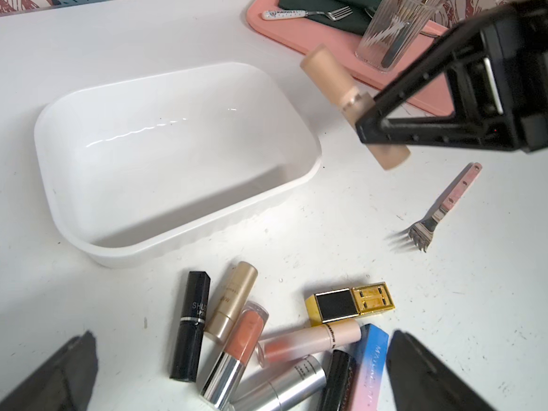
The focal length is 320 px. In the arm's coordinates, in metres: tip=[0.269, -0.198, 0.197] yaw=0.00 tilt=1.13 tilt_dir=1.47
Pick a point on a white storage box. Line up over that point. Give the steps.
White storage box: pixel (171, 154)
Going straight down, the gripper lands at: (191, 394)
Offset right in the image ≈ -0.042 m
Offset up in the image ≈ 0.208 m
Image right, in the arm's axes = (cos(yaw), sin(yaw)) = (cos(0.00), sin(0.00)) = (1.000, 0.000)
Image up, in the arm's axes = (-sin(yaw), cos(yaw)) = (0.000, 1.000)
Move = offset right × image right + offset up × image up = -0.042 × (1.000, 0.000) + 0.208 × (0.000, 1.000) = (-0.042, 0.208) m
Goal = tip + move = (0.269, -0.198) + (-0.042, 0.208) = (0.227, 0.010) m
Distance to move = √((-0.042)² + 0.208²) = 0.212 m
Lined up before moving (within 0.02 m)? 0.212 ≥ 0.02, so no
